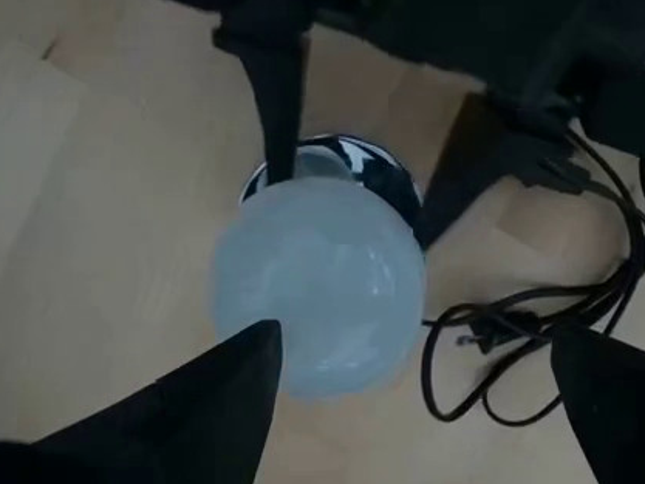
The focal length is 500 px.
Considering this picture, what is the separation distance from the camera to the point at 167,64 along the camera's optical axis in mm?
254

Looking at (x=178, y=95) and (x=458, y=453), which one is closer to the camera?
(x=178, y=95)

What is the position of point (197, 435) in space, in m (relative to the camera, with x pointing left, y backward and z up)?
(0.017, -0.069, -0.026)

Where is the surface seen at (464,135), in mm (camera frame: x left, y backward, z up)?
(-55, -190, 41)

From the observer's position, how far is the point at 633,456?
0.07m

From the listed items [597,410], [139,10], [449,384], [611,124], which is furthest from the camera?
[449,384]

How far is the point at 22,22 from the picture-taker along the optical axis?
0.25m

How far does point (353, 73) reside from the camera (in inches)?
10.16

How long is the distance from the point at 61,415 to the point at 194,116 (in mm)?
180

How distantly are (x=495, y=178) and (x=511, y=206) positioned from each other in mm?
113

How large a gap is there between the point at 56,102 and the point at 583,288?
30.1 cm

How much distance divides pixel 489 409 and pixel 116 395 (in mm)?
219

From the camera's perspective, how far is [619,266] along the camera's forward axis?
0.28 metres

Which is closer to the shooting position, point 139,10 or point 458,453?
point 139,10

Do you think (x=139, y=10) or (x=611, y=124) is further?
(x=139, y=10)

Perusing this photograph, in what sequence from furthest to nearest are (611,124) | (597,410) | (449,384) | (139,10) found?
(449,384) → (139,10) → (611,124) → (597,410)

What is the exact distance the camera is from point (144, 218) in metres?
0.27

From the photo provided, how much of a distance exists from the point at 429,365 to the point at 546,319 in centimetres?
7.5

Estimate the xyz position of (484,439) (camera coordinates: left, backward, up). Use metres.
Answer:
(-0.103, -0.305, -0.125)

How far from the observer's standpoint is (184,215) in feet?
0.88

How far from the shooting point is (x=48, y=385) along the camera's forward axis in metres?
0.28

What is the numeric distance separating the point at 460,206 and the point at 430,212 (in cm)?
1.3

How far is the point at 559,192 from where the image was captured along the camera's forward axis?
275mm
